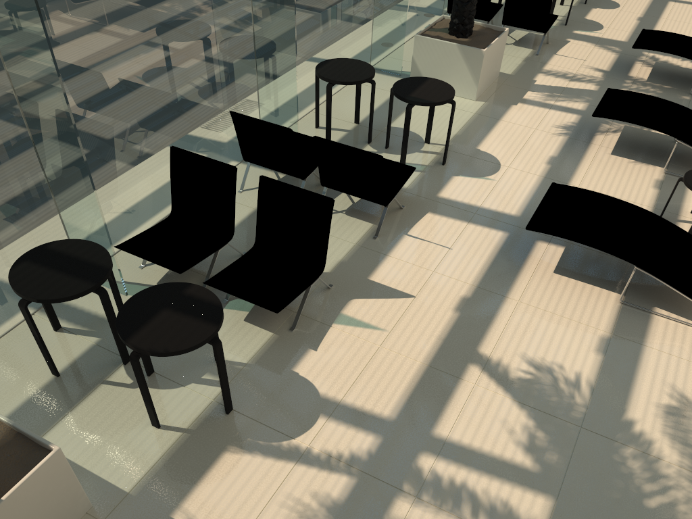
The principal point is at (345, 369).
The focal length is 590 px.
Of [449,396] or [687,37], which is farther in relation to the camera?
[687,37]

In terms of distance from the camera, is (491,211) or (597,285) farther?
(491,211)

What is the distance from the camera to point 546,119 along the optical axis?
305 inches

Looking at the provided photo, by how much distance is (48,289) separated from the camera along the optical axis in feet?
13.0

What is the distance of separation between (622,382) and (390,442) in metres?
1.96

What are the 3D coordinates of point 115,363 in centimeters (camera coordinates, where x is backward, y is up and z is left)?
(-457, 4, 178)

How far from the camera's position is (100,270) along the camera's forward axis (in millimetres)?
4119

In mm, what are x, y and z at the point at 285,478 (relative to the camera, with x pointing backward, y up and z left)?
(-3944, -729, 405)

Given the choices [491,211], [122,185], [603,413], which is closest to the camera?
[603,413]

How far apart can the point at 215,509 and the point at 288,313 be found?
1906mm

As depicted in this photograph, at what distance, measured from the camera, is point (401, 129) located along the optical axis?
24.3 feet

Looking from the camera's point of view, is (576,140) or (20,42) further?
(576,140)

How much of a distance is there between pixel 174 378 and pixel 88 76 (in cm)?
241

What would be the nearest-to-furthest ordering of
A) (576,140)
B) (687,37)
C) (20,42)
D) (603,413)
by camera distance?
1. (20,42)
2. (603,413)
3. (576,140)
4. (687,37)

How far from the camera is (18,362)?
4.54m

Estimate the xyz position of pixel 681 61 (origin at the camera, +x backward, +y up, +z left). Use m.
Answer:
(-9.35, 4.89, -5.33)

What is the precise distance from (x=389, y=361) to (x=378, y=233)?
66.7 inches

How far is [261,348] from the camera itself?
4738 mm

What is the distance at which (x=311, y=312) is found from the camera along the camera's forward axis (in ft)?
16.6

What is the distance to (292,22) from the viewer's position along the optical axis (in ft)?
19.0

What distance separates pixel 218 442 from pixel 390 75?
264 inches

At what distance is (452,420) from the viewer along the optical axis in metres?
4.31

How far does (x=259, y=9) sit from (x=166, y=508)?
4952 mm
